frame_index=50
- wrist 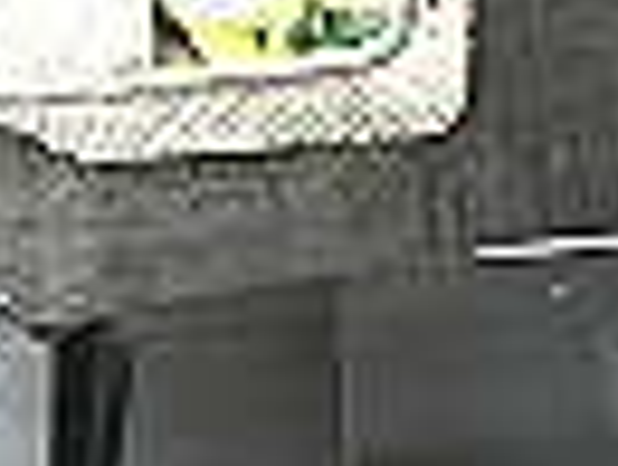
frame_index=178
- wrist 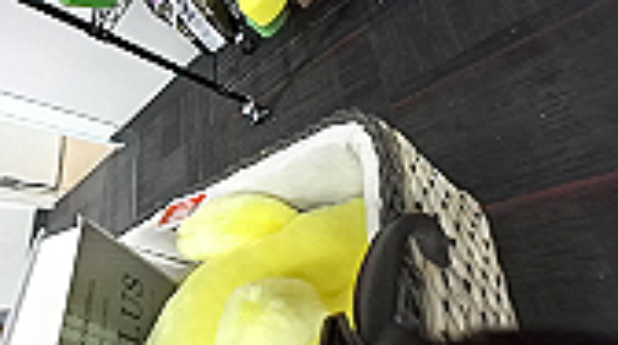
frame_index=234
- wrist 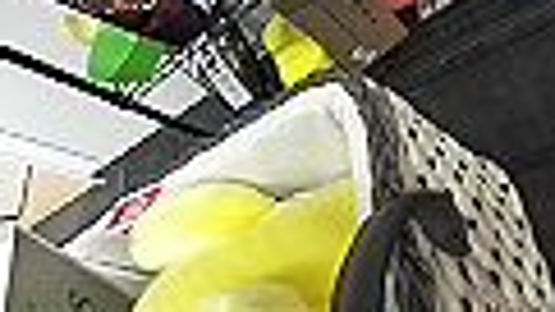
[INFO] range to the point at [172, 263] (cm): 35.5
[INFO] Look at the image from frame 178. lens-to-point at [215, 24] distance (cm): 100.1
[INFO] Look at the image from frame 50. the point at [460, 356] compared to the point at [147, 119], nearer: point at [460, 356]
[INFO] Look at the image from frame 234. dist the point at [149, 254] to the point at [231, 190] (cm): 9.5
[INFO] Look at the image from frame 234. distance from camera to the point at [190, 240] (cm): 35.7
